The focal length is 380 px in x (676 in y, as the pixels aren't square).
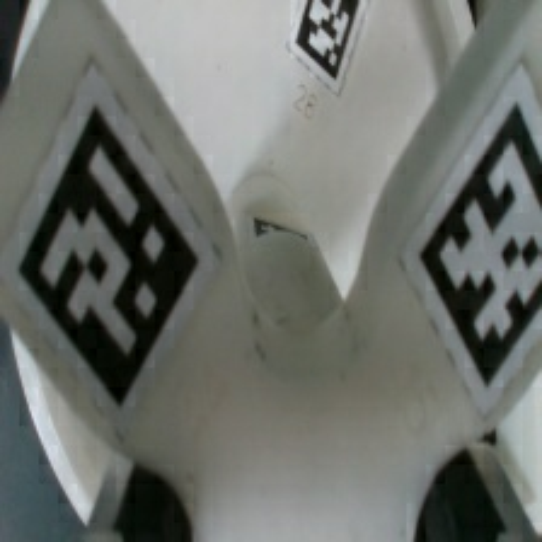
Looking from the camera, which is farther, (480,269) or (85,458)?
(85,458)

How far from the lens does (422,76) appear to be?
6.78 inches

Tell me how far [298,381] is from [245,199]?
0.10 m

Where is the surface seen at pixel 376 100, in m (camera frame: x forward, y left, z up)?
(0.171, -0.045, 0.042)

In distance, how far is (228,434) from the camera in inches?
2.68

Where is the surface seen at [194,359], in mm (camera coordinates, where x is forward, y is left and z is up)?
(64, 13, -9)

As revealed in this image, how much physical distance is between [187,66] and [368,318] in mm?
119

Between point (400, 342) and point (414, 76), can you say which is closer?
point (400, 342)

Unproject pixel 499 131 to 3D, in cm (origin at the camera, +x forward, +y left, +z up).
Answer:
(5.7, -3.3, 1.1)

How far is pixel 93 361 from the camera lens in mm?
61

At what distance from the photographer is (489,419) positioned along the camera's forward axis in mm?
68

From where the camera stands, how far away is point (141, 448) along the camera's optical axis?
6.7 cm

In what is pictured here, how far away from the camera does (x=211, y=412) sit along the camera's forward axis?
0.220ft

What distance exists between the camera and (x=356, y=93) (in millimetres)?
170

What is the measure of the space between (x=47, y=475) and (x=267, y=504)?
157 mm

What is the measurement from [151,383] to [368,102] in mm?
135

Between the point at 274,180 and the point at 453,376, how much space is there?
113 millimetres

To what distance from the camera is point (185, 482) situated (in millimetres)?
69

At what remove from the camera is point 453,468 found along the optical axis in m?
0.07

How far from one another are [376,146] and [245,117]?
0.06 meters
